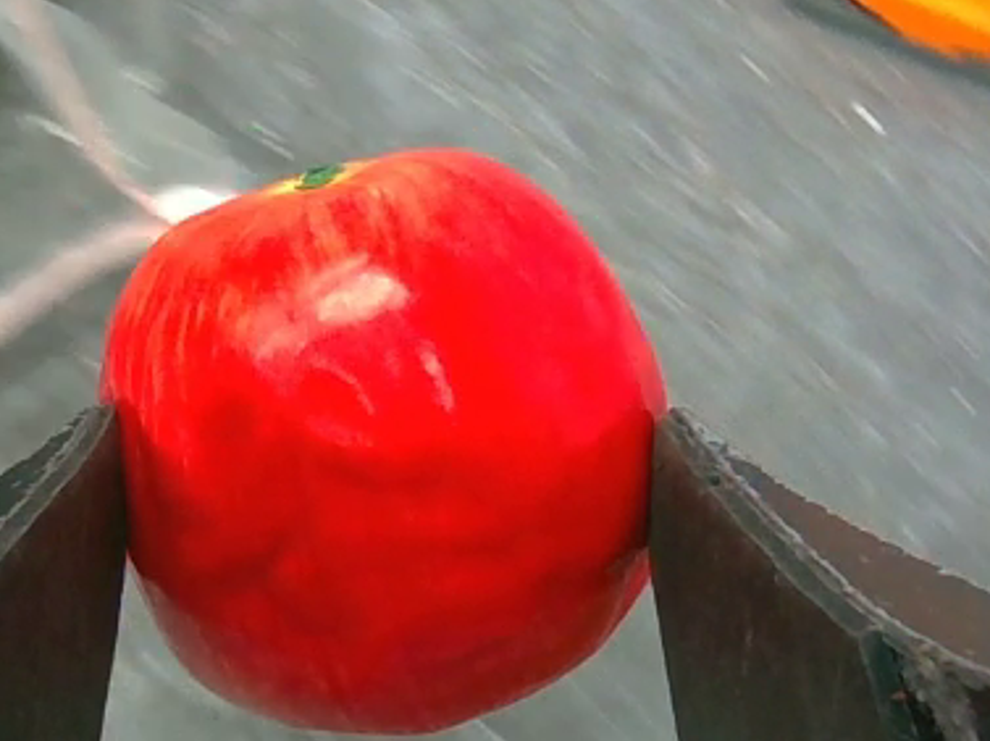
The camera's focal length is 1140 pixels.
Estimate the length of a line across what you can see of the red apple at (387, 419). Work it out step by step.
Physical span ≈ 7.0 cm
Endpoints: (341, 167), (444, 725)
Span in the image = √((444 − 341)² + (725 − 167)²) = 567 px
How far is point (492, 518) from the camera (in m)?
0.128
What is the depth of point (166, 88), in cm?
37.9
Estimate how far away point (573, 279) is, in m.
0.142
